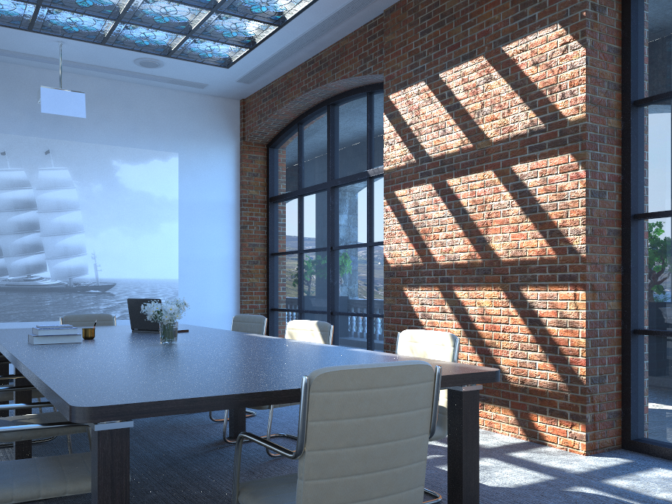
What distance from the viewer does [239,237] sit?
387 inches

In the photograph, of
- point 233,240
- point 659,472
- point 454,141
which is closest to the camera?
point 659,472

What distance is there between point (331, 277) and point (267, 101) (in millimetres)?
2707

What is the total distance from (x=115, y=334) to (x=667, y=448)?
415cm

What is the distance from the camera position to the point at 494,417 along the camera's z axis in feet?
17.2

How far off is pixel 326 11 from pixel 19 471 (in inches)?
215

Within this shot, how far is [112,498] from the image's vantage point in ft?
6.73

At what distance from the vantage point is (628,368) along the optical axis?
184 inches

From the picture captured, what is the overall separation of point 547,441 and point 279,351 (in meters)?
2.32

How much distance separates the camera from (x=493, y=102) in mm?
5409

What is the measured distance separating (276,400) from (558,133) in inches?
135

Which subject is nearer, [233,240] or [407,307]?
[407,307]

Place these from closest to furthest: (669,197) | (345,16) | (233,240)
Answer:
1. (669,197)
2. (345,16)
3. (233,240)

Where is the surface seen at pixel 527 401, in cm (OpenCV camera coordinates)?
(147, 115, 497)

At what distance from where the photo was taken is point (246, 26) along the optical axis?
7.24 m

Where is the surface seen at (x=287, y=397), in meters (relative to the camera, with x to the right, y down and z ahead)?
(-0.17, 0.52, 2.30)

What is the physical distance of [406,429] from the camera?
86.8 inches

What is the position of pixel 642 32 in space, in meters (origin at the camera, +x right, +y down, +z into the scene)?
(2.22, -1.58, 4.82)

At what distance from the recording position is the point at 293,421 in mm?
5697

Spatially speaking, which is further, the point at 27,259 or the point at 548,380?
the point at 27,259

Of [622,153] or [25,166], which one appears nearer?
[622,153]

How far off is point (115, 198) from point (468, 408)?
23.5 feet

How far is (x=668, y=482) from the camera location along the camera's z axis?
3879 mm
